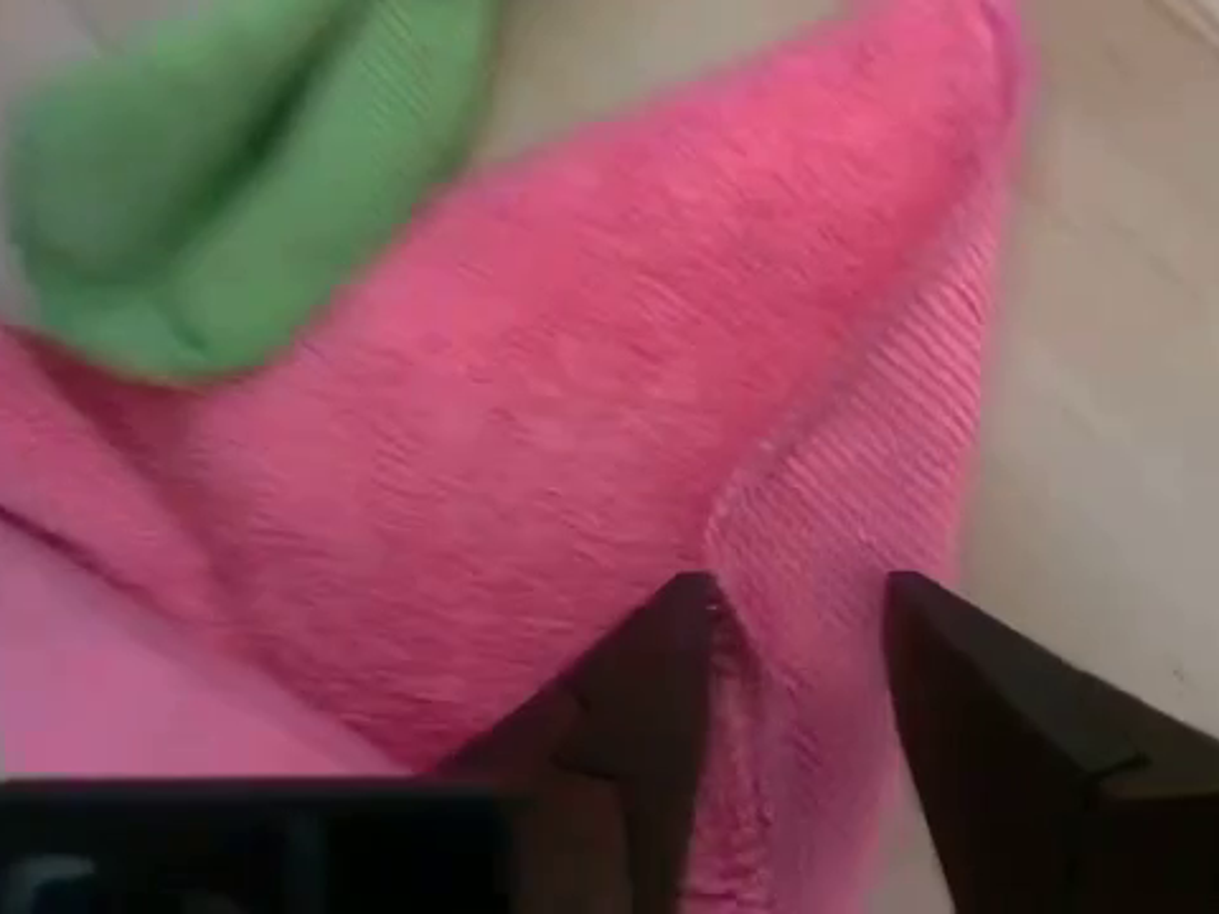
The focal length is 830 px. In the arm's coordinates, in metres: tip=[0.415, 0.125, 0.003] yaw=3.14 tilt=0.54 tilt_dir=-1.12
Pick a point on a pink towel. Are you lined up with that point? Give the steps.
Pink towel: at (801, 638)
Where the gripper would land: (817, 600)
Gap right in the image ≈ -0.002 m
Gap up in the image ≈ -0.005 m
Image right, in the arm's axes = (cos(yaw), sin(yaw)) = (cos(3.14), sin(3.14)) = (-1.000, 0.002)
Image up, in the arm's axes = (-sin(yaw), cos(yaw)) = (-0.002, -1.000)
Move = gap right × image right + gap up × image up = -0.002 × (-1.000, 0.002) + (-0.005) × (-0.002, -1.000) = (0.002, 0.005) m
Goal = tip + move = (0.415, 0.125) + (0.002, 0.005) = (0.417, 0.130) m
Length of the move = √(0.002² + 0.005²) = 0.005 m
Lined up (within 0.02 m)? 0.005 < 0.02, so yes
